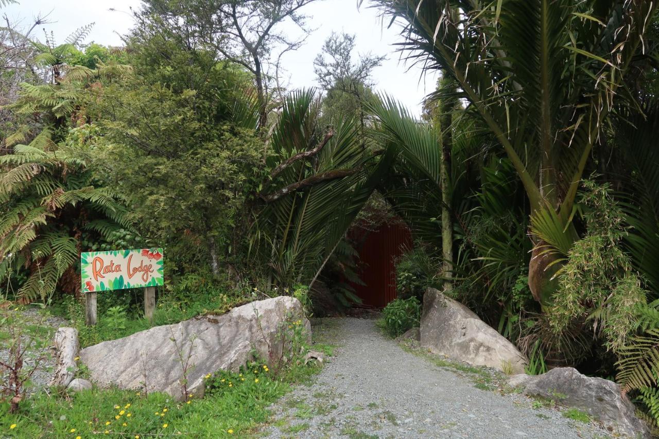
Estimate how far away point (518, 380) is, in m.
3.68
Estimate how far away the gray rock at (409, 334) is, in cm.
536.3
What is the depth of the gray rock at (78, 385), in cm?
340.4
